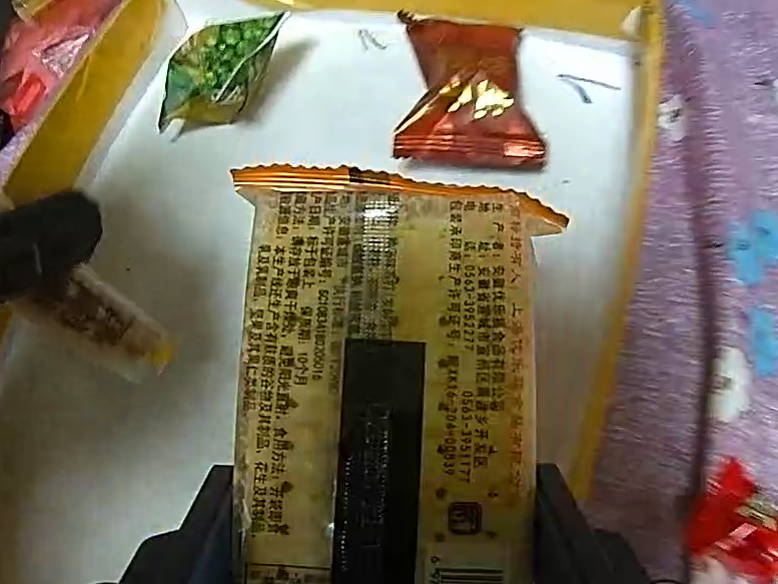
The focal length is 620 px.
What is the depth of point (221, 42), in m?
0.222
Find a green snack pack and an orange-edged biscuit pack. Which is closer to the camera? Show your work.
Green snack pack: pixel (219, 75), depth ≈ 21.8 cm
Orange-edged biscuit pack: pixel (377, 444), depth ≈ 10.8 cm
Compare the depths: 10.8 < 21.8
Answer: orange-edged biscuit pack
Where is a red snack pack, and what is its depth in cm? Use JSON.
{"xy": [468, 98], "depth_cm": 19.7}
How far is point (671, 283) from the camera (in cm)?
18.6
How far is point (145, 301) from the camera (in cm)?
22.7
